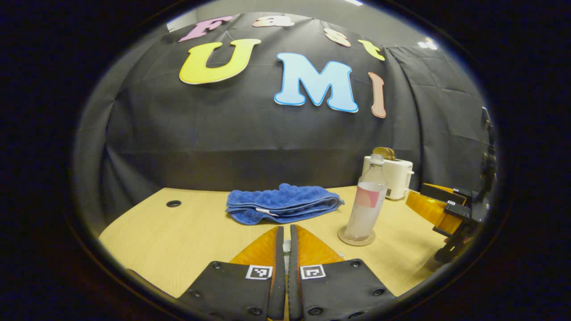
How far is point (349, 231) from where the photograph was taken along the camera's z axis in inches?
10.19

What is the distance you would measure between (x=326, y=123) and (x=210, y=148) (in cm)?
46.6

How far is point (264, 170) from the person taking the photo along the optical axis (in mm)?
530

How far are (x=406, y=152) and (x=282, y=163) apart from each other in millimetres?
840

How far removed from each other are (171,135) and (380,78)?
3.682 feet

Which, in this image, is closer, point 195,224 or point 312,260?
point 312,260

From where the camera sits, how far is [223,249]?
22.0cm

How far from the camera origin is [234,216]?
346 mm

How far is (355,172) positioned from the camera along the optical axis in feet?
2.043

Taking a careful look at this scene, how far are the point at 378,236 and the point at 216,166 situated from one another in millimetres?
568

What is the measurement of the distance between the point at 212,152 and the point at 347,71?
0.744 metres

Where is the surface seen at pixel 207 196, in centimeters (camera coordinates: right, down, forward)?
(-29.8, 13.8, 47.6)

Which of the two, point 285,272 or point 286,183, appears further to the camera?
point 286,183

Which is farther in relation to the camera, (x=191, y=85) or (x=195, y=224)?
(x=191, y=85)

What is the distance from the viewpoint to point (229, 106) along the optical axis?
0.456 m

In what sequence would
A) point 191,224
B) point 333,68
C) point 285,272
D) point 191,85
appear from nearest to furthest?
1. point 285,272
2. point 191,224
3. point 191,85
4. point 333,68

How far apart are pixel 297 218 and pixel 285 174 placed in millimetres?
223

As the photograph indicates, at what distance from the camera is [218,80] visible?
16.45 inches

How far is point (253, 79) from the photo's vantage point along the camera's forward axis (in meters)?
0.454

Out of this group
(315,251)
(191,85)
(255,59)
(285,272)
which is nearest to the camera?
(285,272)

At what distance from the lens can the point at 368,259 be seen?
17.9 centimetres

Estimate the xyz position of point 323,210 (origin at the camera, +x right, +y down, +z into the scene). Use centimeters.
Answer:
(11.5, 16.1, 40.8)

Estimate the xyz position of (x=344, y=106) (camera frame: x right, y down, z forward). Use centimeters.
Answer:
(25.6, -29.1, 54.2)
